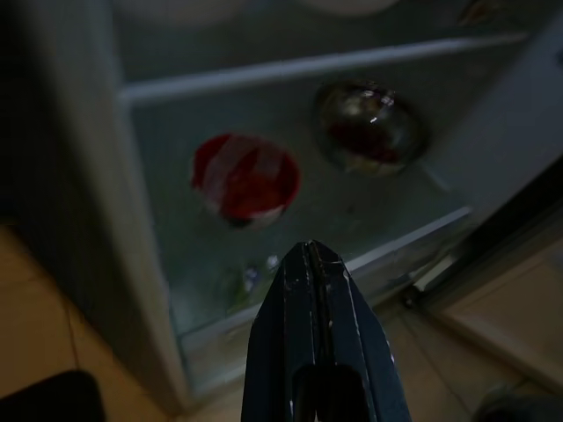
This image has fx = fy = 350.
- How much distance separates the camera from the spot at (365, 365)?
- Its depth is about 6.6 cm.
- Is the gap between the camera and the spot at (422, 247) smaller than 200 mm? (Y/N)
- N
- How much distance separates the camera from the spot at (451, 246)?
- That's 56.2 cm.
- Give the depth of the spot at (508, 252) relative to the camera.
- Looks like 48.2 cm.
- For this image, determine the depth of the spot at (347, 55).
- About 24.9 cm from the camera.
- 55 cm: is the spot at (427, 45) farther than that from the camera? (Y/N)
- N
